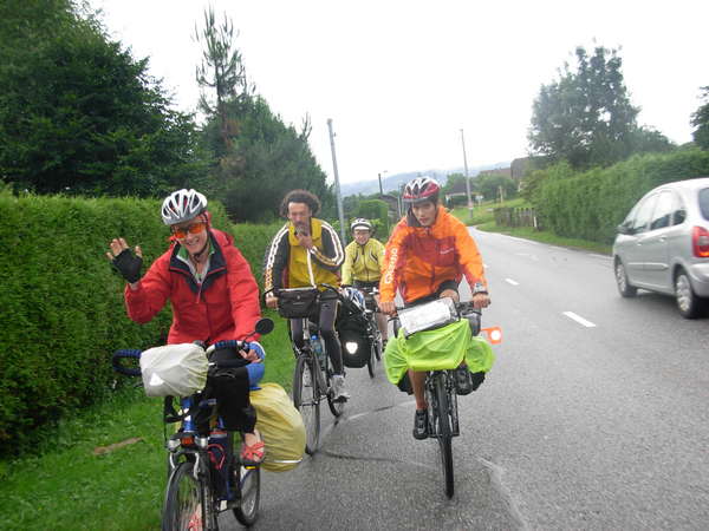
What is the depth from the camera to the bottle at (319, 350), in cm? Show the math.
Edges: (315, 335), (322, 366)
True size across the view ≈ 23.3 cm
Size in the image = √((322 − 315)² + (366 − 335)²) = 32 px
Focal length ≈ 780 px
Distance from the camera = focal length × true size / size in the image = 780 × 23.3 / 32 = 567.9 cm
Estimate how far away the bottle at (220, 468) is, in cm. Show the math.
Edges: (218, 427), (222, 500)
True size across the view ≈ 31.6 cm
Size in the image = √((222 − 218)² + (500 − 427)²) = 73 px
Distance from the camera = focal length × true size / size in the image = 780 × 31.6 / 73 = 337.6 cm
